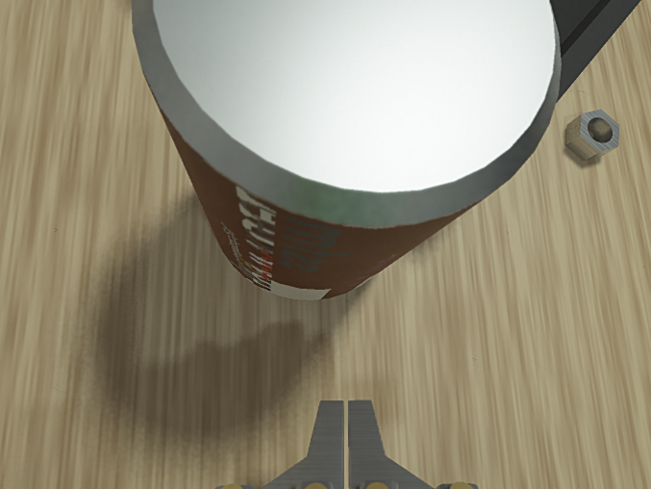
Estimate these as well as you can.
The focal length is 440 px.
how far ahead of the gripper tips is the spot at pixel x=226, y=268 along its axis
In cm, please. Just the number.
Answer:
6.9
What's the approach-axis offset to the nut seen at x=599, y=131 from the fingertips in cm? Just the number.
Answer:
13.0
Would you say the nut seen at x=599, y=131 is left or right of the gripper?
Answer:
right
How far must you still advance to be level with the spot at pixel x=146, y=273 in cm? Just the number.
Answer:
6.3
The gripper should point straight at the can seen at x=344, y=114. How far must it move in each in-plane direction in cm? Just the number. Use signs: + is right and up.
Answer:
(0.0, 7.2)
The gripper must shift which way to line up with the spot at pixel x=146, y=273, left or right?
Answer:
left
Estimate the distance between the camera and the can seen at x=344, y=114. In cm, please. Just the number.
Answer:
6.6
Work out how the tool tip must move in its own frame to touch the spot at pixel x=250, y=458. In cm, please. Just the number. Use signs: + is right and up and forward.
Answer:
(-3.3, -4.9, 3.0)
